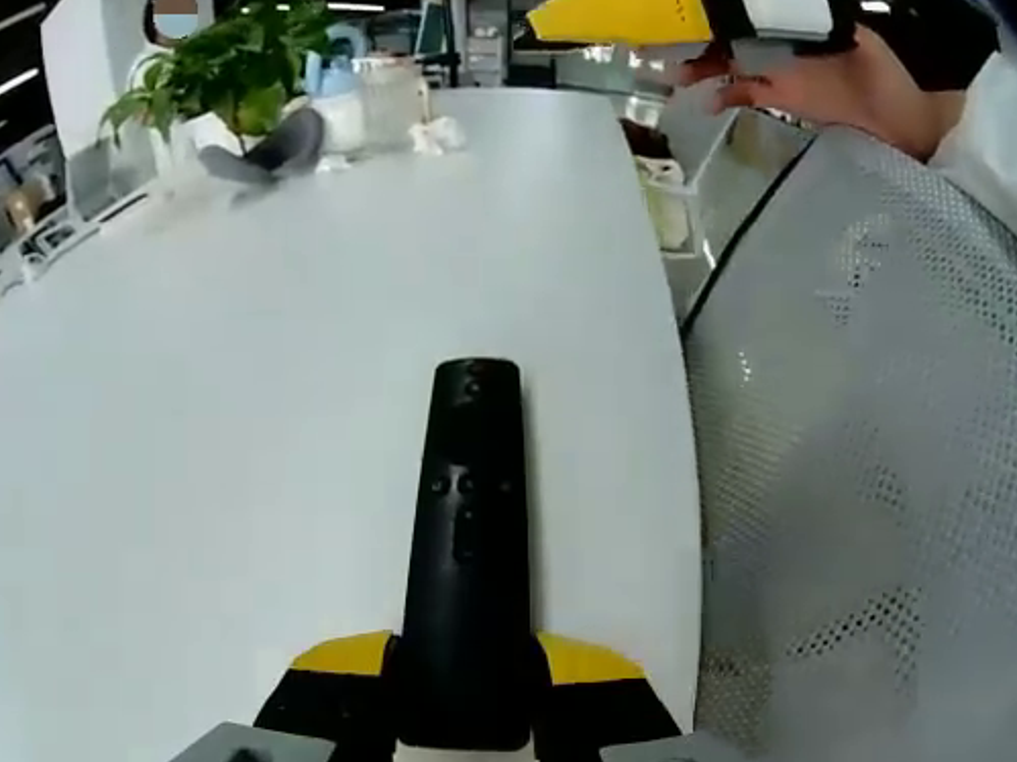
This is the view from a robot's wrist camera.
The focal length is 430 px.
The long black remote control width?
33 millimeters.
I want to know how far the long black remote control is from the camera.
100 millimeters.
